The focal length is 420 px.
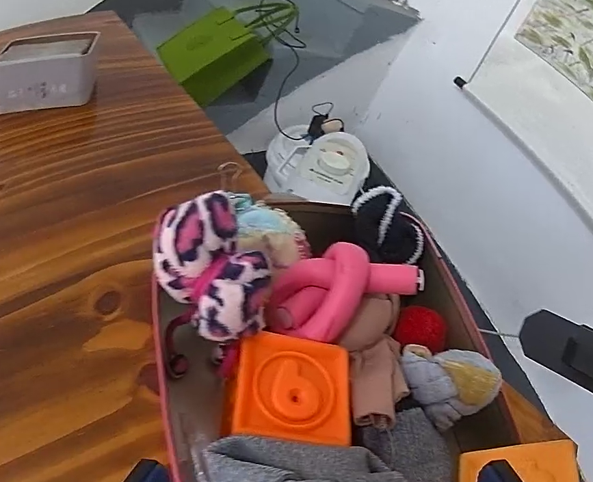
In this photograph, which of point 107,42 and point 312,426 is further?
point 107,42

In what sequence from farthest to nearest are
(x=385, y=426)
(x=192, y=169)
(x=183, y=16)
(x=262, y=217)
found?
1. (x=183, y=16)
2. (x=192, y=169)
3. (x=262, y=217)
4. (x=385, y=426)

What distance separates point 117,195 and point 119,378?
6.07 inches

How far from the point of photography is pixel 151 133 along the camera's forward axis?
0.38 metres

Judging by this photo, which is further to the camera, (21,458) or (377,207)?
(377,207)

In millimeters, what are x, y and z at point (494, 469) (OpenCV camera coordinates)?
(48, 53, 82)

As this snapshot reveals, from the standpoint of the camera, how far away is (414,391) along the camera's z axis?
0.20 m

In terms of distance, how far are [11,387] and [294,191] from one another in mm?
396

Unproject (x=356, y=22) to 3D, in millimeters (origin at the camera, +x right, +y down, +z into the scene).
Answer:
(161, -671, 1145)

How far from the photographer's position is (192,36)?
1.15 m

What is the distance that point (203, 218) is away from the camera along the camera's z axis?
0.17 metres

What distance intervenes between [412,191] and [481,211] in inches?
10.77

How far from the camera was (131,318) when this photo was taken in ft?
0.79

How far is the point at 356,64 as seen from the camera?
4.150ft

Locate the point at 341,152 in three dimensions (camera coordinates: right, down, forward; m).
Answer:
(0.066, -0.137, 0.632)

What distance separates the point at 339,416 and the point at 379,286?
0.07 m

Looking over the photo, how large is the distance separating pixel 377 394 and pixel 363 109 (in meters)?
1.39

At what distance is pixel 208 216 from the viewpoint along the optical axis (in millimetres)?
176

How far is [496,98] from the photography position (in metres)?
1.01

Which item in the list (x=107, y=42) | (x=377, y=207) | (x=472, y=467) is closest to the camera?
(x=472, y=467)

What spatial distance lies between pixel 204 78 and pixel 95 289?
962 mm

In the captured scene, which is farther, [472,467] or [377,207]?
[377,207]

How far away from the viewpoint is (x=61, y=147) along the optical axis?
0.34 metres
